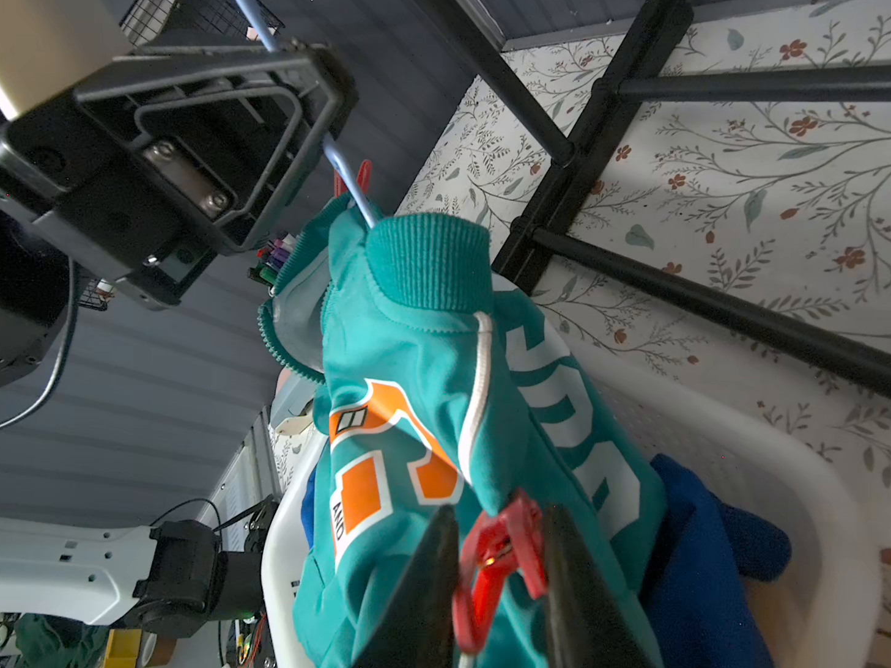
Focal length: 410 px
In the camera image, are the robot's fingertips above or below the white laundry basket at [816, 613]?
above
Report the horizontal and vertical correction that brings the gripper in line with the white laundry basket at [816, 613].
right 9.4 cm, down 5.0 cm
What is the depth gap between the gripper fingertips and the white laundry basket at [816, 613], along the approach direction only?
roughly 1.0 cm
